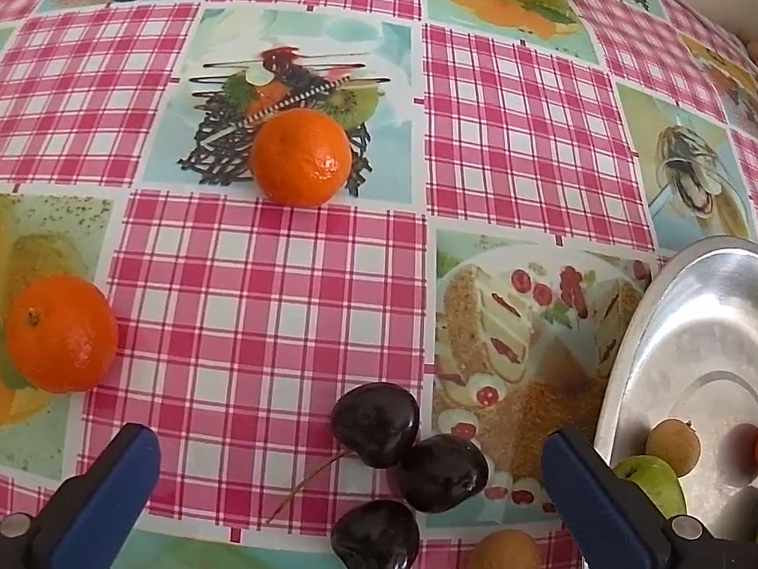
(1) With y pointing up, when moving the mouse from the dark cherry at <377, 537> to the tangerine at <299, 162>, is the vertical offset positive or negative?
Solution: positive
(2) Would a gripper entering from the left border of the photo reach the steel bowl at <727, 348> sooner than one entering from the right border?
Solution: no
